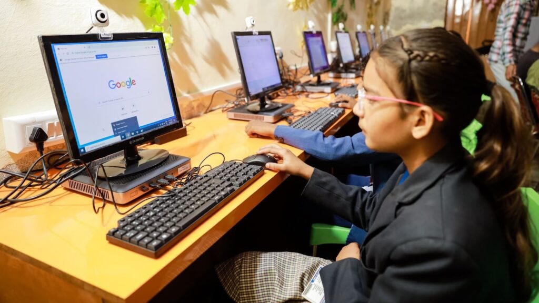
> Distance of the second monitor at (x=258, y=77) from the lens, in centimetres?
Roughly 152.5 centimetres.
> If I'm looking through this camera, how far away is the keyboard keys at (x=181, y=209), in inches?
Looks like 29.3 inches.
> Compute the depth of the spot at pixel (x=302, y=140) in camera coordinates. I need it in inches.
45.0 inches.
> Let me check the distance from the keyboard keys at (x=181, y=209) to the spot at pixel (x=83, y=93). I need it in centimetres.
My estimate is 32.7 centimetres.
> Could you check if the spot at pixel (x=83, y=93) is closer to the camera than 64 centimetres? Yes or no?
No
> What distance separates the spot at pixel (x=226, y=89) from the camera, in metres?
Depth: 1.776 metres.
